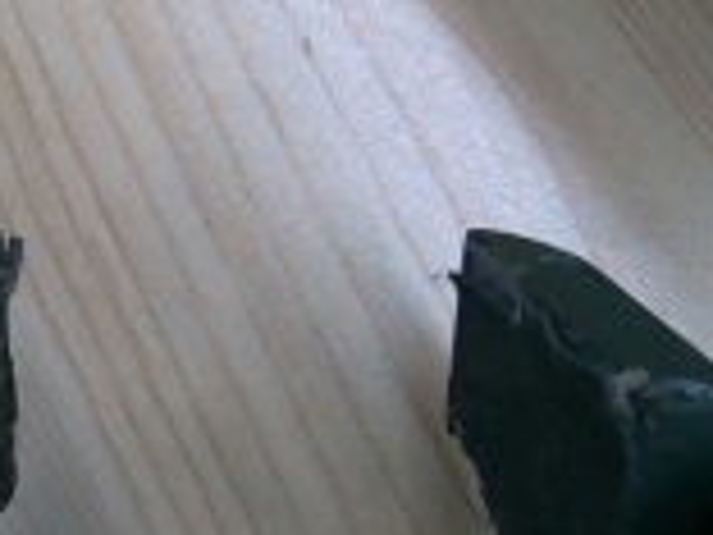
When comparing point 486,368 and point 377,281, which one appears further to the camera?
point 377,281

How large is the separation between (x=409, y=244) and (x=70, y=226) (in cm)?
4.6

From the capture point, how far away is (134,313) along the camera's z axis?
13.1 cm

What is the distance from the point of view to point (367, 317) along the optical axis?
13.1cm

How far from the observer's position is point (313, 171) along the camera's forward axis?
135 millimetres

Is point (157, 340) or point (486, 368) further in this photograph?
point (157, 340)

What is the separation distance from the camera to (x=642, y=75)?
13.7 centimetres

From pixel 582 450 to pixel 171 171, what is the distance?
0.074 metres

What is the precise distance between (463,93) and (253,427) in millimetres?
52

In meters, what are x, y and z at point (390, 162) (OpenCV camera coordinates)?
(0.004, -0.014, 0.135)

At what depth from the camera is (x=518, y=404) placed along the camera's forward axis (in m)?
0.089

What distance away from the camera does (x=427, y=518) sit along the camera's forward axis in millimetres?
126

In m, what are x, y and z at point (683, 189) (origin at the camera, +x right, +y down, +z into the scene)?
(0.040, -0.010, 0.134)

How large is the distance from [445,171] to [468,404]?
1.68 inches

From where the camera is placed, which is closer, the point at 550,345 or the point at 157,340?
the point at 550,345

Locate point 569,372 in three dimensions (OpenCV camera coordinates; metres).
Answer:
(0.016, 0.008, 0.081)

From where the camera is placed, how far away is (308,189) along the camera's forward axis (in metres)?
0.134

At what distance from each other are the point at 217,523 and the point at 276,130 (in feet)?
0.172

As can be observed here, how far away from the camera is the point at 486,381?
96 mm

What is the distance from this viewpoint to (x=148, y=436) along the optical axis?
0.127 metres
